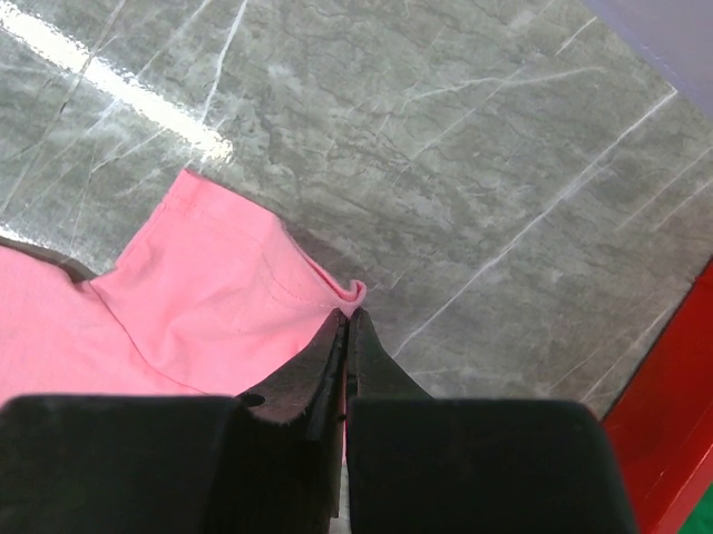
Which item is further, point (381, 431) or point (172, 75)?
point (172, 75)

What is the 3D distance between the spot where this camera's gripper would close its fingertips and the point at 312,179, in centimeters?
10.7

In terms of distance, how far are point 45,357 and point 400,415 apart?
253 millimetres

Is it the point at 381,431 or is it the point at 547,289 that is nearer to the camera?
the point at 381,431

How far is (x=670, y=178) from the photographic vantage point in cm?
26.8

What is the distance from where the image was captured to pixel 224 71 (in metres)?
0.215

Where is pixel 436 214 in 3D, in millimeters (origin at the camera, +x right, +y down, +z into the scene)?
(40, -28, 247)

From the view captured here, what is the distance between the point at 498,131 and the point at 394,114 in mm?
60

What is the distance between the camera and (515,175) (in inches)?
9.86

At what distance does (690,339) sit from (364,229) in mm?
208

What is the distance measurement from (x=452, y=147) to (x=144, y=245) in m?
0.170

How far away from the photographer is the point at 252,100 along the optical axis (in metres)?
0.220

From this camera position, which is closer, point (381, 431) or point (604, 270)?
point (381, 431)

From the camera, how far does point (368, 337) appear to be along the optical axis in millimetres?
113

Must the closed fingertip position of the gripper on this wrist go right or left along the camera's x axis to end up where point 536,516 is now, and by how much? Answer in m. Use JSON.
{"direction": "right", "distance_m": 0.017}

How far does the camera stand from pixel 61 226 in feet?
0.705

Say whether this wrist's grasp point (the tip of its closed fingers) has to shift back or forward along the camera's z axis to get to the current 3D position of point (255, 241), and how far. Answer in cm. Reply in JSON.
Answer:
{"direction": "forward", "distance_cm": 7.8}

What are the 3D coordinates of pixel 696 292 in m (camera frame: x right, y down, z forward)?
(0.212, 0.017, 0.277)

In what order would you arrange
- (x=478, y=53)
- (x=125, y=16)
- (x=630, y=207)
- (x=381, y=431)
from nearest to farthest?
(x=381, y=431) → (x=125, y=16) → (x=478, y=53) → (x=630, y=207)

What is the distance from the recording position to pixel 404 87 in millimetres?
232

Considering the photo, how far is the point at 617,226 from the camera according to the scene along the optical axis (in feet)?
0.878

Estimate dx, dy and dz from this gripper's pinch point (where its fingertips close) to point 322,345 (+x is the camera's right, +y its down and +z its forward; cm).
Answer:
(-0.5, 0.1, -4.2)

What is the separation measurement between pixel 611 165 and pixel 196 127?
0.235m

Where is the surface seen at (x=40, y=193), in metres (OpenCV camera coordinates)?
(-0.158, -0.035, 0.211)

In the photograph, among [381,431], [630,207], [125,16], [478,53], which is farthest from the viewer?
[630,207]

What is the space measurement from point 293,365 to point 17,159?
201 mm

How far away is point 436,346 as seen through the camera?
0.855 ft
